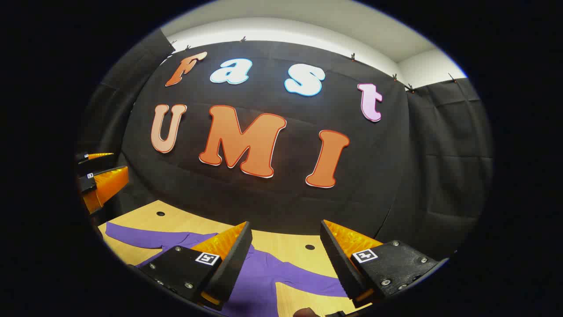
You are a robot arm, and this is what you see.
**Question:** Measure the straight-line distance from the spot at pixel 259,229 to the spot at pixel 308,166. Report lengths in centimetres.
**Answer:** Approximately 49.9 cm.

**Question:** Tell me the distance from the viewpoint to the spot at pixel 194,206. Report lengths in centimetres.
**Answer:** That's 65.3 cm.

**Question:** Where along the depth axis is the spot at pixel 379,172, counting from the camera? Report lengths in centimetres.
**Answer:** The camera is 67.4 cm from the spot at pixel 379,172.

